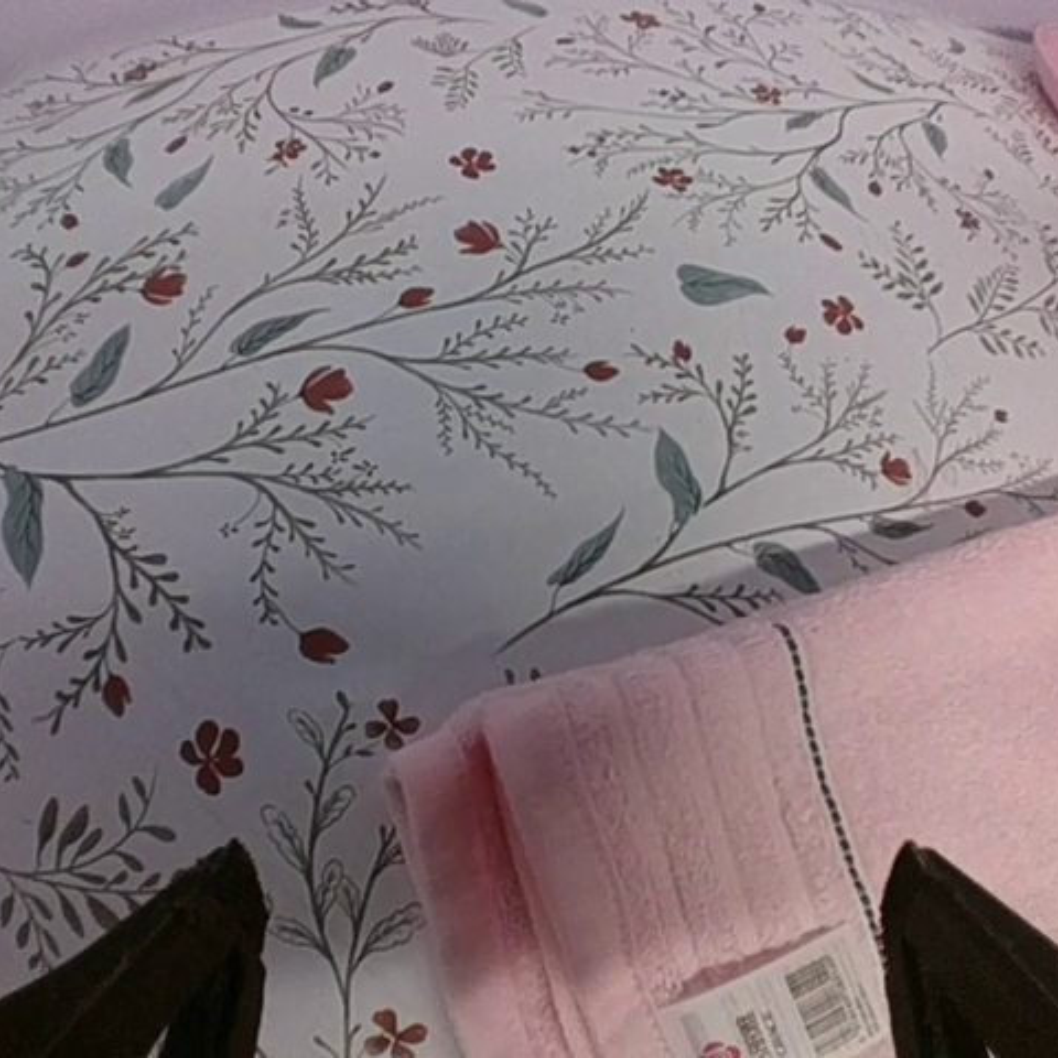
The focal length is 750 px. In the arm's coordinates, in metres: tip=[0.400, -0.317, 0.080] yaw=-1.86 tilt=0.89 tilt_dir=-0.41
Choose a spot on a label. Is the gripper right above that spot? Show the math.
Label: pixel (810, 1003)
Where the gripper would land: (534, 880)
Gap right in the image ≈ 0.063 m
Gap up in the image ≈ -0.032 m
Image right, in the arm's axes = (cos(yaw), sin(yaw)) = (cos(-1.86), sin(-1.86)) = (-0.285, -0.958)
Image up, in the arm's axes = (-sin(yaw), cos(yaw)) = (0.958, -0.285)
Move = gap right · image right + gap up · image up = 0.063 · (-0.285, -0.958) + (-0.032) · (0.958, -0.285) = (-0.049, -0.051) m
New position = tip + move = (0.400, -0.317) + (-0.049, -0.051) = (0.351, -0.368) m
Distance to move = √((-0.049)² + (-0.051)²) = 0.071 m
Lined up (within 0.02 m)? 0.071 ≥ 0.02, so no
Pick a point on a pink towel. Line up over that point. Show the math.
Pink towel: pixel (1041, 704)
Where the gripper would land: (534, 880)
Gap right in the image ≈ 0.139 m
Gap up in the image ≈ 0.036 m
Image right, in the arm's axes = (cos(yaw), sin(yaw)) = (cos(-1.86), sin(-1.86)) = (-0.285, -0.958)
Image up, in the arm's axes = (-sin(yaw), cos(yaw)) = (0.958, -0.285)
Move = gap right · image right + gap up · image up = 0.139 · (-0.285, -0.958) + 0.036 · (0.958, -0.285) = (-0.005, -0.143) m
New position = tip + move = (0.400, -0.317) + (-0.005, -0.143) = (0.395, -0.460) m
Distance to move = √((-0.005)² + (-0.143)²) = 0.143 m
Lined up already (within 0.02 m)? 0.143 ≥ 0.02, so no
